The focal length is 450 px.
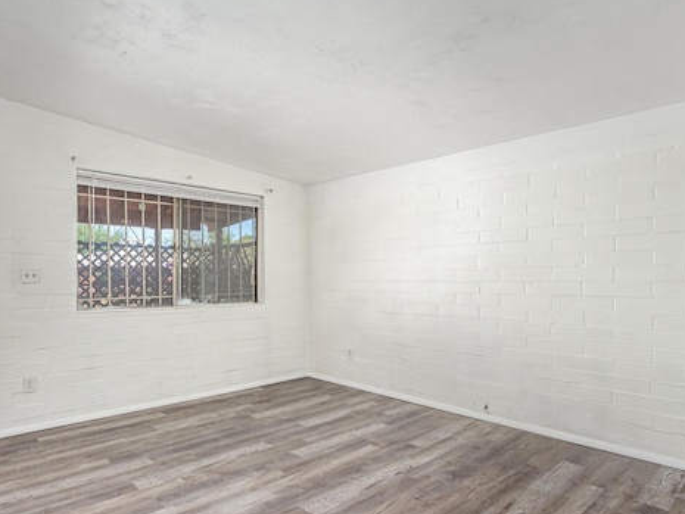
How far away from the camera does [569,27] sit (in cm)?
240

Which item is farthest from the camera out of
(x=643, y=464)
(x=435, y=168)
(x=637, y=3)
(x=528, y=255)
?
(x=435, y=168)

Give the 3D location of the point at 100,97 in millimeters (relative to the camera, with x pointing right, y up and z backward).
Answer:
(-1946, 1277, -3680)

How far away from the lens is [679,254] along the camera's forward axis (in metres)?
3.17

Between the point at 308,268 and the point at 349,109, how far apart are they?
2.79 metres

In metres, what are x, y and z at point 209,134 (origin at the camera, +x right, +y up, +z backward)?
(-1.27, 1.17, -4.38)

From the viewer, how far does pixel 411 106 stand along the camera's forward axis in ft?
11.6

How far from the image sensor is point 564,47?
2600mm

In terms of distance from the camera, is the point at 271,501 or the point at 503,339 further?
the point at 503,339

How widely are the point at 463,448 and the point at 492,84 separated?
8.76ft

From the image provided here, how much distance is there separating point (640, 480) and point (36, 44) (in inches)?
189

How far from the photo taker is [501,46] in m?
2.64

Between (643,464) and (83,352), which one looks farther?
(83,352)

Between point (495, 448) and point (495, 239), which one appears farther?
point (495, 239)

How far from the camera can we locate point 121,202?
4.55 metres

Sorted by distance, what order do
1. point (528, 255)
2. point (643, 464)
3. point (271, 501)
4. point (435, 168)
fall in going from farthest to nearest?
point (435, 168)
point (528, 255)
point (643, 464)
point (271, 501)

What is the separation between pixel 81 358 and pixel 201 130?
2.38 meters

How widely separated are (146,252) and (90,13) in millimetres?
2557

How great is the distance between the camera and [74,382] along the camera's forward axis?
406 centimetres

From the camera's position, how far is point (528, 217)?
13.0 ft

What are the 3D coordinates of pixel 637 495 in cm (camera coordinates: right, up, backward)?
(178, -145, -272)

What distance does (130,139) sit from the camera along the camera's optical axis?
4527 mm

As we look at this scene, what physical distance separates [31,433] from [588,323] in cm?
466
